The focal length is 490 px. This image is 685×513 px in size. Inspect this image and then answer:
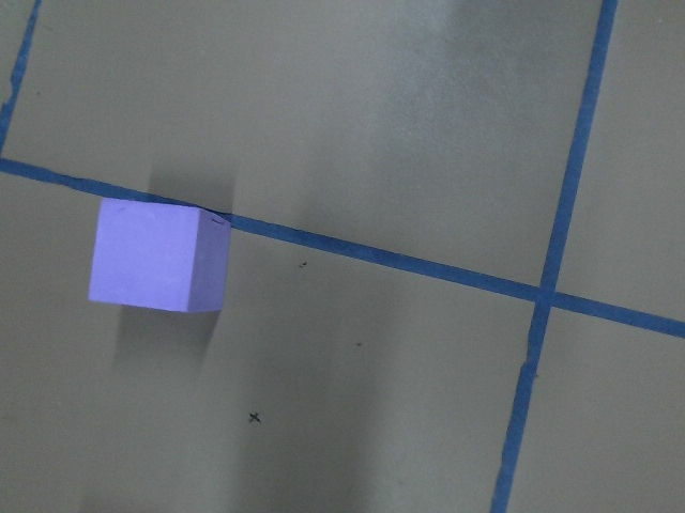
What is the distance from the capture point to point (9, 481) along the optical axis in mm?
338

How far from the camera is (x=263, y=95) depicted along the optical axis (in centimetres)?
34.7

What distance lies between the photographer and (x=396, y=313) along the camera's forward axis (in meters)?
0.33

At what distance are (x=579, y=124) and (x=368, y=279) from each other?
174 millimetres

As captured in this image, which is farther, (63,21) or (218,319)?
(63,21)

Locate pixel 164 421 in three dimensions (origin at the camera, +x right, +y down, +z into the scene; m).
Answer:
(-0.121, 0.113, 0.334)

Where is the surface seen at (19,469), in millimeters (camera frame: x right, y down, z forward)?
(-223, 148, 338)

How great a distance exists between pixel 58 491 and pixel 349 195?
0.929ft

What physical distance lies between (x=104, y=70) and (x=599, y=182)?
35.4 cm

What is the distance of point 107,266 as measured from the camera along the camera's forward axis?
28.4 centimetres

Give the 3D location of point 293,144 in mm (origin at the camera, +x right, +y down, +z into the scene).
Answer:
(-35, -76, 342)

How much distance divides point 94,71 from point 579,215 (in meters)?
0.35

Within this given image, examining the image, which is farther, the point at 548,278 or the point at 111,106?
the point at 111,106

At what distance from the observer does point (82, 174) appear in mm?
352

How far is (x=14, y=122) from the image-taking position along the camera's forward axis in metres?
0.36

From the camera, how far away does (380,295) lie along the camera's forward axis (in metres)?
0.33

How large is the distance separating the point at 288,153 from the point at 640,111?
237mm

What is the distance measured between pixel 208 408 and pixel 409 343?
0.466 ft

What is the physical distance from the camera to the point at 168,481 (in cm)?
33.1

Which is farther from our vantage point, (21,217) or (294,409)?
(21,217)

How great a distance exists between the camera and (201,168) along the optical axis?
346 mm
